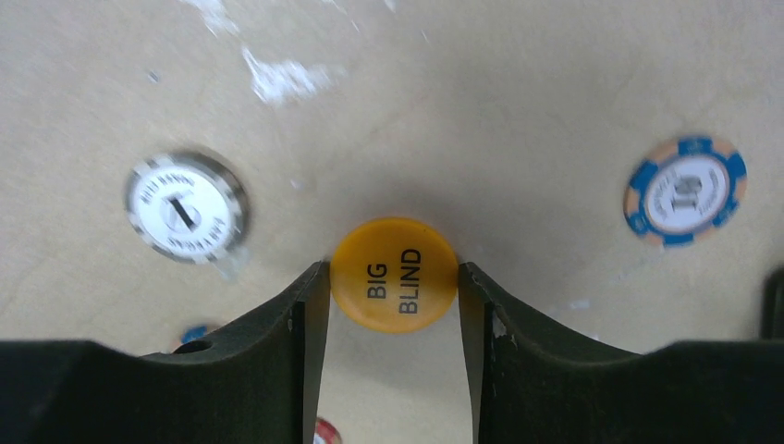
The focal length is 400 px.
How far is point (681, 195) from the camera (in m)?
0.138
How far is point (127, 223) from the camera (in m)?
0.145
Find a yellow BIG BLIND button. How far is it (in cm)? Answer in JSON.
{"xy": [393, 268], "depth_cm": 14.2}
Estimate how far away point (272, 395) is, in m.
0.075
